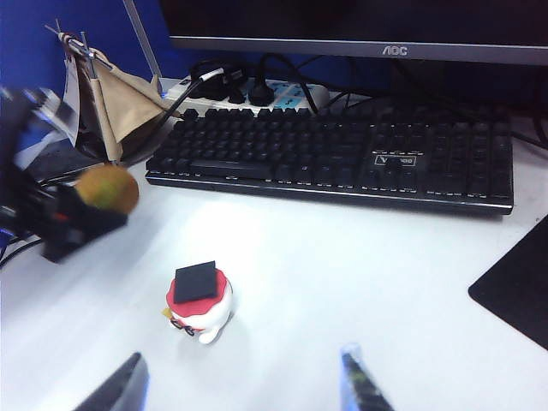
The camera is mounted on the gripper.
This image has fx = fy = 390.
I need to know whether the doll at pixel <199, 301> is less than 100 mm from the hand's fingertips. no
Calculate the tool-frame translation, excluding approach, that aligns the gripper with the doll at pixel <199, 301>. 60 mm left; 152 mm down
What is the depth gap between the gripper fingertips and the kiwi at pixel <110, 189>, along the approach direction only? roughly 245 mm
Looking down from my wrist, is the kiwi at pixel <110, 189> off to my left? yes
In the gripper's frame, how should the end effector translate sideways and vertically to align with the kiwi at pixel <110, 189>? 150 mm left; 93 mm down
